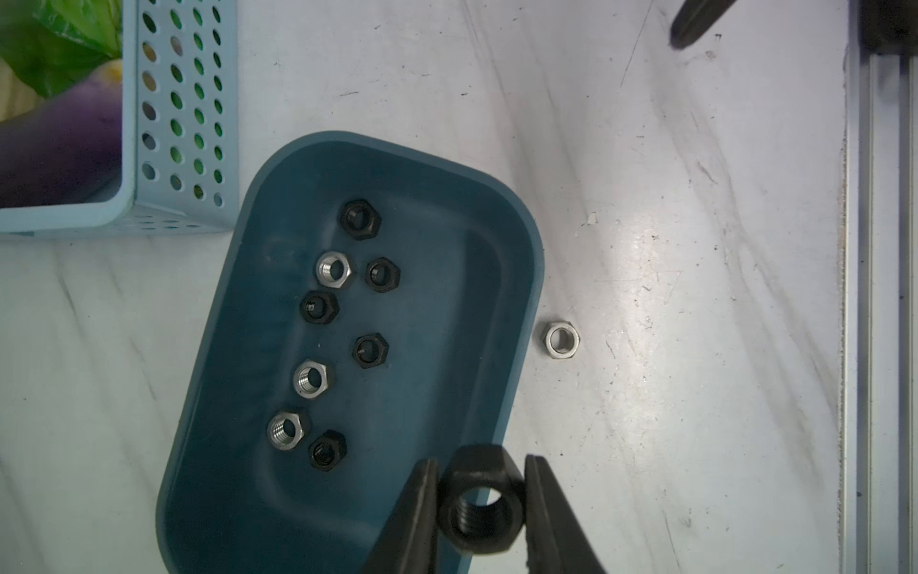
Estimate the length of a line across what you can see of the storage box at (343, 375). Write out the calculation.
Actual span ~ 16.3 cm
Edge pixels: (203, 336), (507, 422)
Span in pixels = sqrt((507 - 203)**2 + (422 - 336)**2) = 316 px
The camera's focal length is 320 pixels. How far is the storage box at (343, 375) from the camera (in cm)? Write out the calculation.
Depth = focal length * actual span / span in pixels = 320 * 16.3 / 316 = 16.5 cm
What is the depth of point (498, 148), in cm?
23.2
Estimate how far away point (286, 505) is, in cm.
21.9
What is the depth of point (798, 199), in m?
0.236
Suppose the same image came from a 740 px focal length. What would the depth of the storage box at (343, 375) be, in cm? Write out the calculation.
Depth = focal length * actual span / span in pixels = 740 * 16.3 / 316 = 38.2 cm
